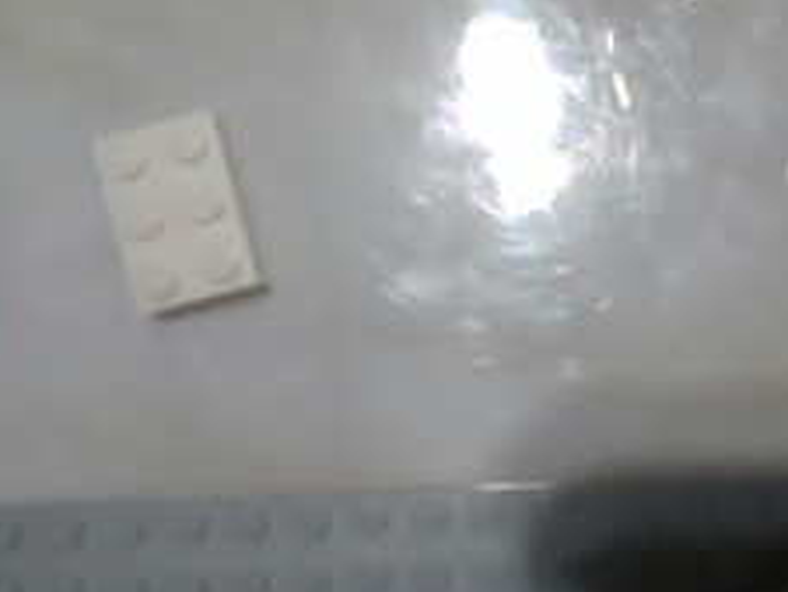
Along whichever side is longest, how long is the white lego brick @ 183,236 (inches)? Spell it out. one inch
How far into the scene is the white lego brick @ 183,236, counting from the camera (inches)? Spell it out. eight inches
